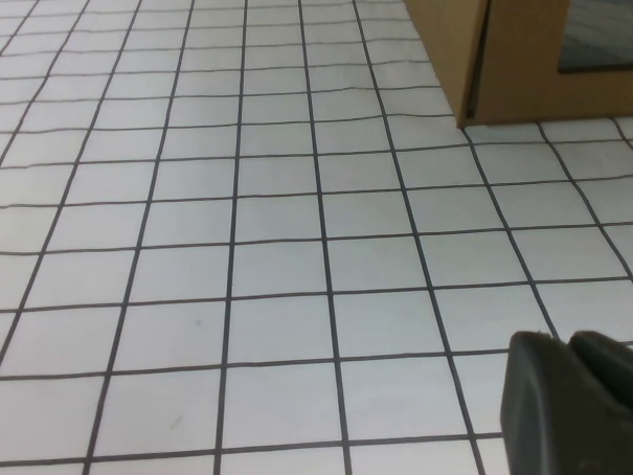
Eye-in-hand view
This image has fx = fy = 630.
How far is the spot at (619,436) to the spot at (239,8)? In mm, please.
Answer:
553mm
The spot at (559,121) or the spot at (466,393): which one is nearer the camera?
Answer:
The spot at (466,393)
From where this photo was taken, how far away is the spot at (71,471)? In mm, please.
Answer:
232mm
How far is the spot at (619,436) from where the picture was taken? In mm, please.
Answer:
80mm
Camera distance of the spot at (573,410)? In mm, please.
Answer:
87mm
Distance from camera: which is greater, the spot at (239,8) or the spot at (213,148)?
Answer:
The spot at (239,8)
